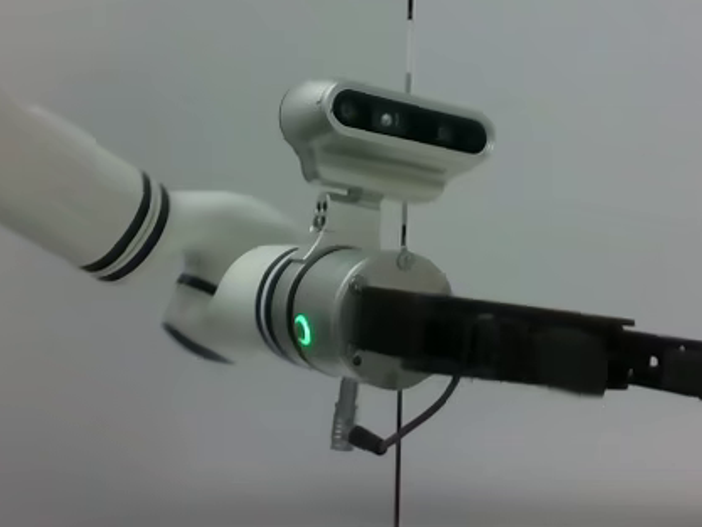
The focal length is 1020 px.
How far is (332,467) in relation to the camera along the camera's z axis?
0.81 m

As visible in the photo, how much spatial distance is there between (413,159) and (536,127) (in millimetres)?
332

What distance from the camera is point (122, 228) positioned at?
0.46m

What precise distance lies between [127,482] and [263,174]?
0.26m

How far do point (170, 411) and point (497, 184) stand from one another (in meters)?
0.30

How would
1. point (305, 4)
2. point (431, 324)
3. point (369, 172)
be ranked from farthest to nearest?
point (305, 4) → point (369, 172) → point (431, 324)

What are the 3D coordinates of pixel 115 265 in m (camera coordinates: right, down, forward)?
(-0.107, 0.001, 0.468)

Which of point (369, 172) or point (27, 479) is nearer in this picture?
point (369, 172)

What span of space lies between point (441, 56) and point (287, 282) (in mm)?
352

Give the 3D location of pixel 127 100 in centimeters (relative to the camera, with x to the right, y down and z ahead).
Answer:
(-16.5, -12.1, 75.5)

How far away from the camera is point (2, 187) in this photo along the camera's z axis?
0.42m

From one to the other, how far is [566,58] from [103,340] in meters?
0.41

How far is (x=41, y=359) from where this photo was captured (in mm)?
785

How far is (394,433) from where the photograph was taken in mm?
795

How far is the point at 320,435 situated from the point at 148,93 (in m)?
0.29

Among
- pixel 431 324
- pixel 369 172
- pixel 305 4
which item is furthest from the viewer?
pixel 305 4

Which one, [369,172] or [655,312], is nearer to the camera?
[369,172]

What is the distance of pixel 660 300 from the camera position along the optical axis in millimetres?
781

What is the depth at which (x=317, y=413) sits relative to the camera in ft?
2.62

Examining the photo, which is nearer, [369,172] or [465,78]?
[369,172]

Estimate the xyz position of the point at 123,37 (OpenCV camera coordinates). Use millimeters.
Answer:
(-166, -165, 747)

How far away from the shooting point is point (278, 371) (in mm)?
791

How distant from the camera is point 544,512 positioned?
2.662 feet
